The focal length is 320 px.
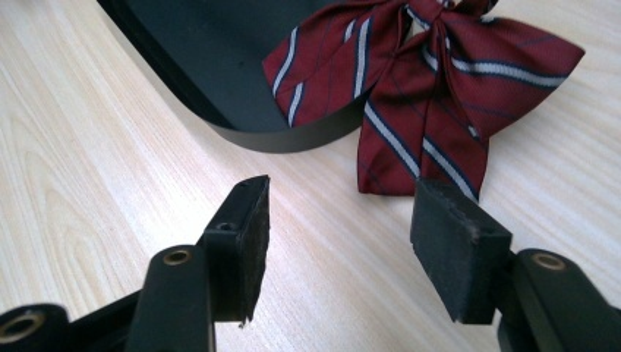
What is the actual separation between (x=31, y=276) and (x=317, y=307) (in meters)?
0.190

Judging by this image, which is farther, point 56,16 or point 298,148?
point 56,16

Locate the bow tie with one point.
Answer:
(431, 81)

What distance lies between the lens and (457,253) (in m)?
0.075

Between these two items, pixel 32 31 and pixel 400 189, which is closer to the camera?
pixel 400 189

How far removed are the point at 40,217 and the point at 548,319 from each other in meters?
0.281

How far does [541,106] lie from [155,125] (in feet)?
0.768

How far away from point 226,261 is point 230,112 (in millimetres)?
153

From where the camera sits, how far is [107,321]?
6.2cm

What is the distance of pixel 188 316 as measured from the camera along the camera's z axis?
52 mm

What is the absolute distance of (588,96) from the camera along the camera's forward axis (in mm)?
161

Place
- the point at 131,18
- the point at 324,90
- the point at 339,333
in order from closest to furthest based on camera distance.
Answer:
the point at 339,333 < the point at 324,90 < the point at 131,18

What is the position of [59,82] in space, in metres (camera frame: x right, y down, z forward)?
(-0.204, -0.076, 0.257)

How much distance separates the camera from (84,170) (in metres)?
0.223

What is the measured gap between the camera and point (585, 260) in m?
0.140

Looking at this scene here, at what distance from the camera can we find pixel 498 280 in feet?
0.229

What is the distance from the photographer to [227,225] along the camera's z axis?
7.3 centimetres

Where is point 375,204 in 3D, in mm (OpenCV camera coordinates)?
(35, 15, 169)
